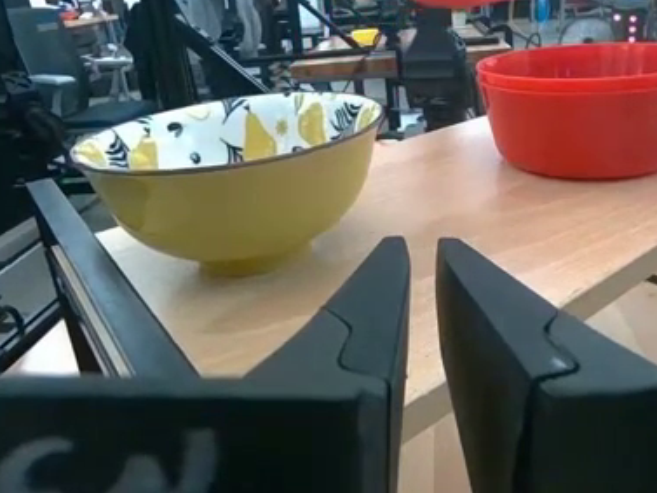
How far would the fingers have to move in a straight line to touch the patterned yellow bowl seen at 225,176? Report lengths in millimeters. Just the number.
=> 84
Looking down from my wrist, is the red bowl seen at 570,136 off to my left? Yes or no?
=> no
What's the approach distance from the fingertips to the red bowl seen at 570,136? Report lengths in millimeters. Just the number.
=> 166
